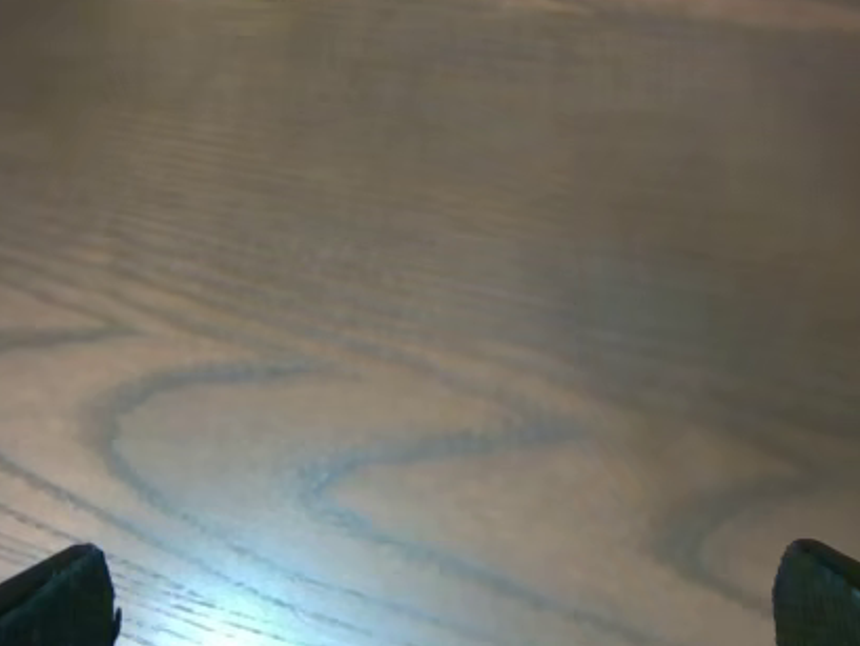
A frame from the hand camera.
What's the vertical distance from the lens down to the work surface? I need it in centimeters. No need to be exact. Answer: 26
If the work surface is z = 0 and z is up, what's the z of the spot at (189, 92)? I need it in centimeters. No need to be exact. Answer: 0
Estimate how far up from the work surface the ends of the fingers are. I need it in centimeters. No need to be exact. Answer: 16
